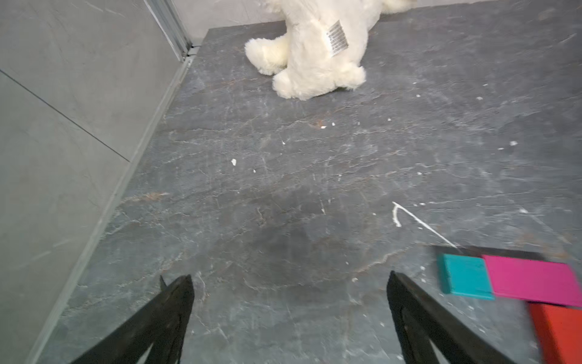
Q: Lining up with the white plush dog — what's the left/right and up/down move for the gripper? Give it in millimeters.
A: Right 8 millimetres / up 95 millimetres
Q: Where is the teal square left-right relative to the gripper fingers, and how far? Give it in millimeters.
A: Right 142 millimetres
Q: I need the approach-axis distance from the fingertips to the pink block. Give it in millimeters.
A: ~44 millimetres
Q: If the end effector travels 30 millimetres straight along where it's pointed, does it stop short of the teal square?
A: Yes
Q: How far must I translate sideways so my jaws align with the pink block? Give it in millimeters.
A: Right 184 millimetres
